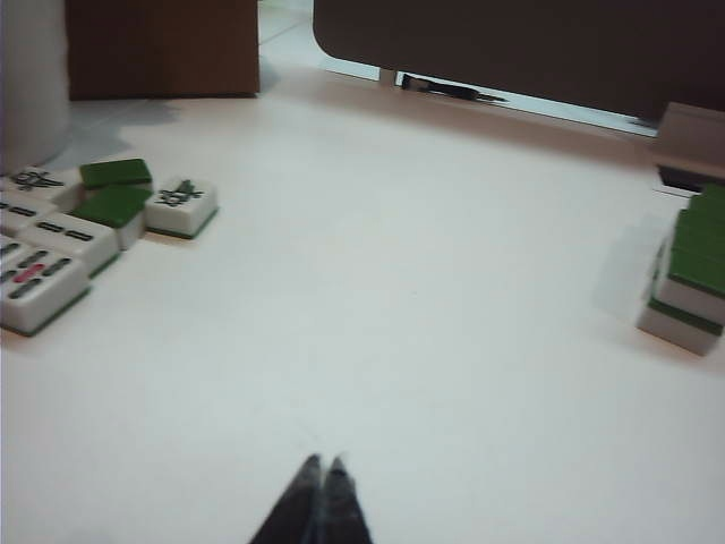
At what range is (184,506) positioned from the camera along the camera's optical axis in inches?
8.14

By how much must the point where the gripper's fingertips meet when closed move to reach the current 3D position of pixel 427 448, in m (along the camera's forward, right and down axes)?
(0.146, 0.035, 0.044)

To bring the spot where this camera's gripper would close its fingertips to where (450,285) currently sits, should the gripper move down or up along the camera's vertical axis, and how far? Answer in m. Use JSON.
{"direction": "up", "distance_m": 0.030}

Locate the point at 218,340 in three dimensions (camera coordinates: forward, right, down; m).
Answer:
(0.280, -0.084, 0.037)

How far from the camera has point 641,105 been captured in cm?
58.8

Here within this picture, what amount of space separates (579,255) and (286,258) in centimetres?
22.0

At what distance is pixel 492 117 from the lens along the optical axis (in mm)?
612

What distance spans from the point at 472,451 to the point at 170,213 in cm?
23.9

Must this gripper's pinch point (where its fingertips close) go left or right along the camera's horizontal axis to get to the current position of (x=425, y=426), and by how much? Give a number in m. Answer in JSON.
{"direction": "right", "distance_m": 0.035}

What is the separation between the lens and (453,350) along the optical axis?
0.295m

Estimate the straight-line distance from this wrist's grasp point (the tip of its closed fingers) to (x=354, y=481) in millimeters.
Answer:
139

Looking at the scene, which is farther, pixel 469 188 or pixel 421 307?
pixel 469 188

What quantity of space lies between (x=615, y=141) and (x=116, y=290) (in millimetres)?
544

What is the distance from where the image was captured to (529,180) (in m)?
0.485

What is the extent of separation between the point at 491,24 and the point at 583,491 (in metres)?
0.516

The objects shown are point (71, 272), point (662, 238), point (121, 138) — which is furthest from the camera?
point (121, 138)

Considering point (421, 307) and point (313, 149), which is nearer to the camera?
point (421, 307)

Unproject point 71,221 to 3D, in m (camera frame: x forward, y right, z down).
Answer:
(0.313, -0.182, -0.031)

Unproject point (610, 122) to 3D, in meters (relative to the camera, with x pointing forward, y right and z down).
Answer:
(0.642, 0.295, -0.187)

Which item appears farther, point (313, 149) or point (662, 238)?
point (313, 149)

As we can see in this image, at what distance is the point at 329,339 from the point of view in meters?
0.290

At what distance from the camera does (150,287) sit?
1.010ft

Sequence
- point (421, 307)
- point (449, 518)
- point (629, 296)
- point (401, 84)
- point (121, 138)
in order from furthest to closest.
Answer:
point (401, 84) → point (121, 138) → point (629, 296) → point (421, 307) → point (449, 518)

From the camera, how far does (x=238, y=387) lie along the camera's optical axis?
257 millimetres

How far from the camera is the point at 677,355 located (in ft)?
1.029

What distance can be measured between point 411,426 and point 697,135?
1.650 feet
